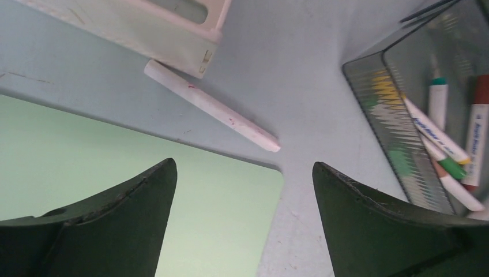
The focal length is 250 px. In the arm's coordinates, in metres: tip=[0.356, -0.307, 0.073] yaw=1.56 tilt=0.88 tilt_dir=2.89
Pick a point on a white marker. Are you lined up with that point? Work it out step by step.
White marker: pixel (157, 71)
Where the gripper would land, going straight down: (223, 157)
Gap right in the image ≈ -0.052 m
Gap up in the image ≈ 0.068 m
Image right, in the arm's axes = (cos(yaw), sin(yaw)) = (cos(1.56), sin(1.56)) = (0.011, 1.000)
Image up, in the arm's axes = (-sin(yaw), cos(yaw)) = (-1.000, 0.011)
Move = gap right × image right + gap up × image up = -0.052 × (0.011, 1.000) + 0.068 × (-1.000, 0.011) = (-0.069, -0.051) m
New position = tip + move = (0.356, -0.307) + (-0.069, -0.051) = (0.287, -0.358) m
Distance to move = √((-0.069)² + (-0.051)²) = 0.086 m
Lined up (within 0.02 m)? 0.086 ≥ 0.02, so no
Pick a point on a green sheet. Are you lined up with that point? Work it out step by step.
Green sheet: pixel (60, 146)
Where the gripper would land, going straight down: (223, 157)
Gap right in the image ≈ -0.119 m
Gap up in the image ≈ 0.012 m
Image right, in the arm's axes = (cos(yaw), sin(yaw)) = (cos(1.56), sin(1.56)) = (0.011, 1.000)
Image up, in the arm's axes = (-sin(yaw), cos(yaw)) = (-1.000, 0.011)
Move = gap right × image right + gap up × image up = -0.119 × (0.011, 1.000) + 0.012 × (-1.000, 0.011) = (-0.013, -0.119) m
New position = tip + move = (0.356, -0.307) + (-0.013, -0.119) = (0.343, -0.426) m
Distance to move = √((-0.013)² + (-0.119)²) = 0.120 m
Lined up (within 0.02 m)? 0.120 ≥ 0.02, so no
